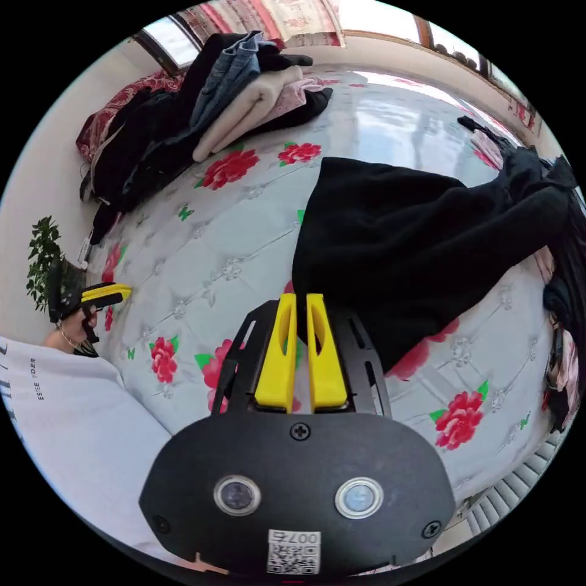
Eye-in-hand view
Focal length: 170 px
Estimate how far from the lens the surface at 235,225 is. Report lengths in cm.
24.8cm
closer to camera: the surface at 299,395 or the surface at 336,183?
the surface at 299,395
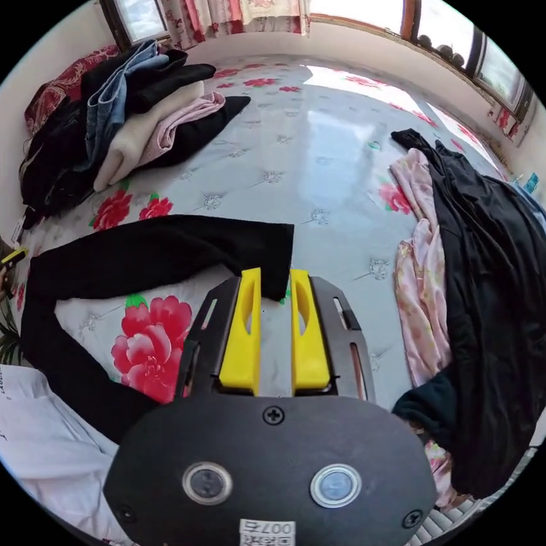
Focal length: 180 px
Estimate how far from the lens the surface at 148,374 is. Report lengths in cm.
21.1cm
closer to camera: the surface at 366,132 or the surface at 123,233?
the surface at 123,233
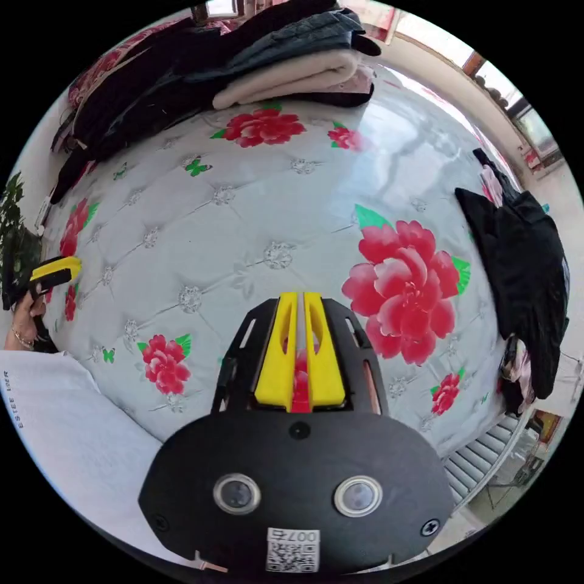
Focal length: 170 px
Estimate how far from the lens the surface at 162,347 is. Report lengths in cm.
18.1cm
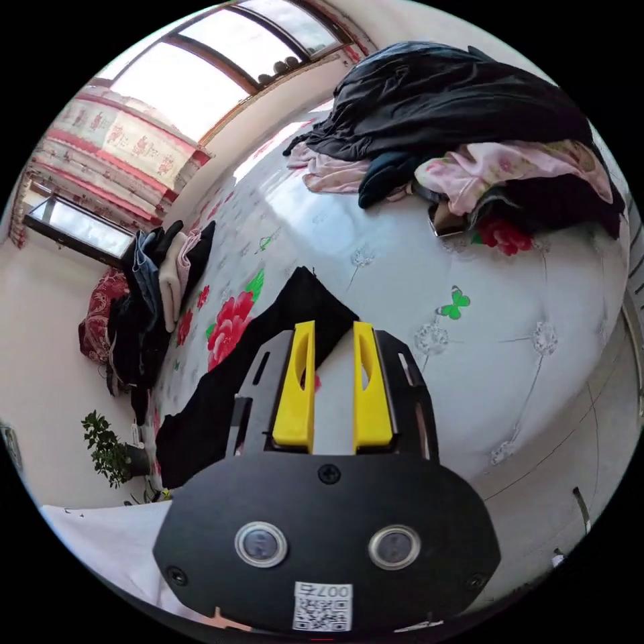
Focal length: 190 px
Estimate how far from the lens the surface at 229,184 is. Report lengths in cm.
97.1cm
